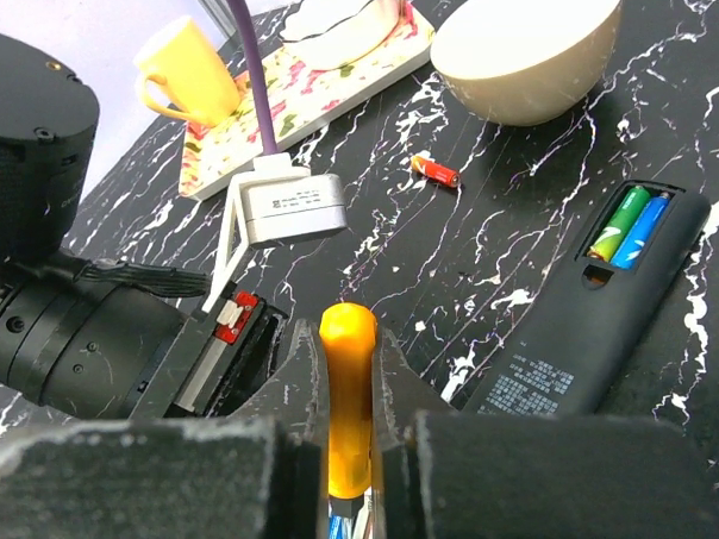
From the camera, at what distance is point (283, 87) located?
539mm

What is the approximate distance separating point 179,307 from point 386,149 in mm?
216

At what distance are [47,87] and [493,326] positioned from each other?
21.1 cm

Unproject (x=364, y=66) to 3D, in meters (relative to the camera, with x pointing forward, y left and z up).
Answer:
(0.475, -0.005, 0.206)

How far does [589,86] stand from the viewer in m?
0.28

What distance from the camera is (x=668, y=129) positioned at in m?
0.26

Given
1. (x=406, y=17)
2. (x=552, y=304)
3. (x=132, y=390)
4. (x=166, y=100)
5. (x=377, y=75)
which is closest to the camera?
(x=132, y=390)

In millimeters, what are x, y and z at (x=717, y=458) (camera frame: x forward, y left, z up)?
(167, -132, -70)

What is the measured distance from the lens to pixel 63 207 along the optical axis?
15.5cm

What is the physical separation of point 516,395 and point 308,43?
0.41 meters

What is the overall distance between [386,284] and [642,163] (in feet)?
0.53

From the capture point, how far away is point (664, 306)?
20.7 cm

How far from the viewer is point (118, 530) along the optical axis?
1.27 inches

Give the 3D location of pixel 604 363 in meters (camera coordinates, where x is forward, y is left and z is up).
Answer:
(0.193, -0.103, -0.039)

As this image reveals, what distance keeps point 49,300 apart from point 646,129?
0.31 metres

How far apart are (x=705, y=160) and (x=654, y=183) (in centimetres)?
4.4

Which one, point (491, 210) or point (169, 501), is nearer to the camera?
point (169, 501)

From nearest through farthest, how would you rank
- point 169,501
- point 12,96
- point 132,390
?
point 169,501 < point 12,96 < point 132,390

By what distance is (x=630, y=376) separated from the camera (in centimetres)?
19.7

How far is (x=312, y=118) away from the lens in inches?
18.22

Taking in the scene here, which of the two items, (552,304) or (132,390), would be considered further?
(552,304)

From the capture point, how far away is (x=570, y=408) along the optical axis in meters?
0.19

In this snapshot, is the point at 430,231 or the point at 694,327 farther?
the point at 430,231
